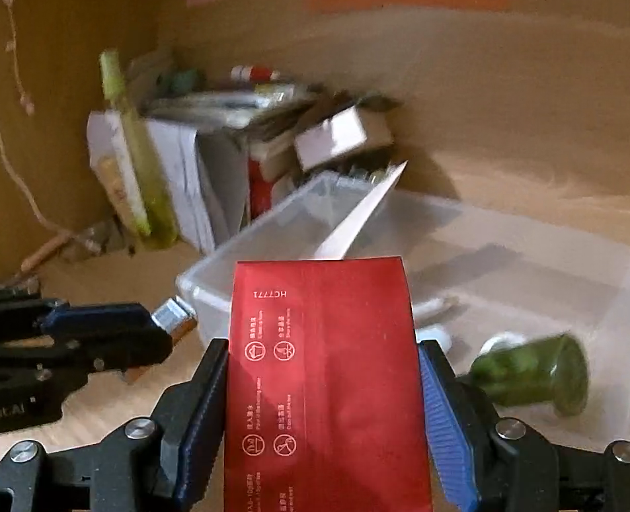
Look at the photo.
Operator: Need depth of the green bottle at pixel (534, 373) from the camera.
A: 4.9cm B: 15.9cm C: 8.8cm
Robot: B
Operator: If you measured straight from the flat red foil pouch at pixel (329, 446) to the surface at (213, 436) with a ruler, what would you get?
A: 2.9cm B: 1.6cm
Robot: A
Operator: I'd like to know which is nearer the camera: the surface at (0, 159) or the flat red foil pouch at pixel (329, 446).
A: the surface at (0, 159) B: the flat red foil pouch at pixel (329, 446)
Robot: B
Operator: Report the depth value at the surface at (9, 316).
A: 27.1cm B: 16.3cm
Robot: B
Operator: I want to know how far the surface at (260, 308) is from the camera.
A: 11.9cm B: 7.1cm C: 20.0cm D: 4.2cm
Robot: A
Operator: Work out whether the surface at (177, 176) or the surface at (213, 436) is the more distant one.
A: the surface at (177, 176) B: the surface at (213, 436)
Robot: A
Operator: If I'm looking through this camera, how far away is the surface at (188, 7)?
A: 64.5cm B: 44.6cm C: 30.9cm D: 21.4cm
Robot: B
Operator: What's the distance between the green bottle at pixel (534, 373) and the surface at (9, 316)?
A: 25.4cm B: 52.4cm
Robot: A
